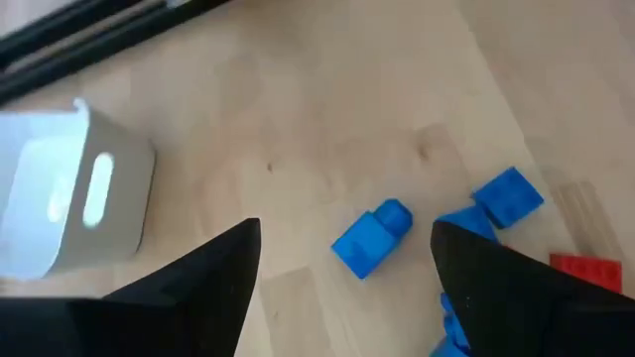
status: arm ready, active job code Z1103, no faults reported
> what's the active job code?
the active job code is Z1103.
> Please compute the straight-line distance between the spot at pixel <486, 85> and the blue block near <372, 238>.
Best guess: 0.158 m.
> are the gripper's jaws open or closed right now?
the jaws are open, with a gap between them.
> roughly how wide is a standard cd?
about 12 cm across
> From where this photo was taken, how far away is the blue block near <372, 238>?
0.232 m, roughly.
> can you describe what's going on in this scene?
a gripper with two dark jaws is over a light wooden surface, with a small blue piece in view between them. more blue pieces and something red are on the right, and a pale container with a slot in its side is on the left. some black bars cross the top left corner.
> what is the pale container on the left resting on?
it's resting on a light wooden surface.
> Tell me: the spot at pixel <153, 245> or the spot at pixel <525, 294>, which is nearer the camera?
The spot at pixel <525, 294> is closer.
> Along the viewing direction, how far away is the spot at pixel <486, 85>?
It's about 0.262 m away.
